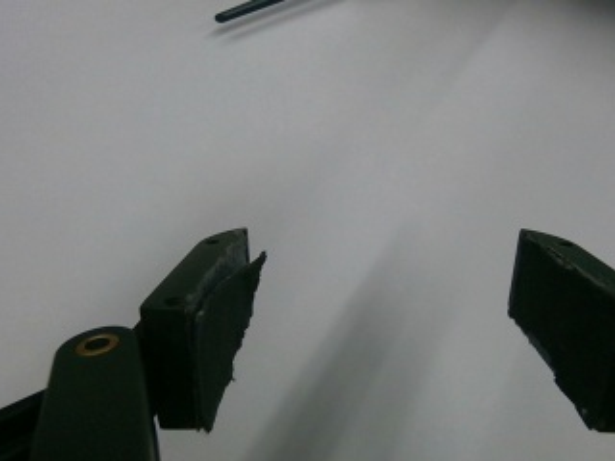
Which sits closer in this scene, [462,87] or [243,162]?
[243,162]

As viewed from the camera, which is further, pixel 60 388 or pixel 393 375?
pixel 393 375

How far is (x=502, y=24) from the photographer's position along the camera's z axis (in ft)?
0.894

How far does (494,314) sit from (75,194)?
191 mm

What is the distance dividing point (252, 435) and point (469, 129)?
0.604 feet

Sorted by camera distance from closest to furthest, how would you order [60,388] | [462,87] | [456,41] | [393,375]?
[60,388] → [393,375] → [462,87] → [456,41]

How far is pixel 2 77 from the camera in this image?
227mm

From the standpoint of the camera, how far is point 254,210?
7.60 inches

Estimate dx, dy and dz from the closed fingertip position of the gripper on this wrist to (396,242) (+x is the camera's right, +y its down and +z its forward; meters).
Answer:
(0.021, -0.002, 0.075)

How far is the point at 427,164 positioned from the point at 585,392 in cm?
15.3

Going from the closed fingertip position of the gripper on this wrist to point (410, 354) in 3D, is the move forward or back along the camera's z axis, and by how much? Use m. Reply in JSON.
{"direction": "forward", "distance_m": 0.051}

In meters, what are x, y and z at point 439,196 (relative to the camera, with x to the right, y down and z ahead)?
(0.065, -0.017, 0.201)

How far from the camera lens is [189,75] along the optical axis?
0.233 m

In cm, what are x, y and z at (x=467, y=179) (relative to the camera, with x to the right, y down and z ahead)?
(8.2, -2.6, 20.7)

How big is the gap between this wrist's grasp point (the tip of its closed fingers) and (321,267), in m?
0.070

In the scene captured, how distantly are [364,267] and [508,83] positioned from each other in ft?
0.517

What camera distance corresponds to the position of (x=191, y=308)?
0.070 metres

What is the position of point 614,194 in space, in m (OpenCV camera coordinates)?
(0.163, -0.019, 0.206)

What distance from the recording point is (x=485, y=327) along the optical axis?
0.169 meters

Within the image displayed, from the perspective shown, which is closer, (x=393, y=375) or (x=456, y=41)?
(x=393, y=375)

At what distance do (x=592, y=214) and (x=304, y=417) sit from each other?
6.78 inches

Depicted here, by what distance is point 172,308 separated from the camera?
0.069 m

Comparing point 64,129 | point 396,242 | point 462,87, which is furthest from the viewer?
point 462,87

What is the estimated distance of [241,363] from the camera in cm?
16.0

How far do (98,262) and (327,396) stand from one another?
0.107 m

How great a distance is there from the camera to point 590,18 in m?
0.282

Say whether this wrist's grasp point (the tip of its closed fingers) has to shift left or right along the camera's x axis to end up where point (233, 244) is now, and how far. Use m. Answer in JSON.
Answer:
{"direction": "left", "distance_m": 0.036}
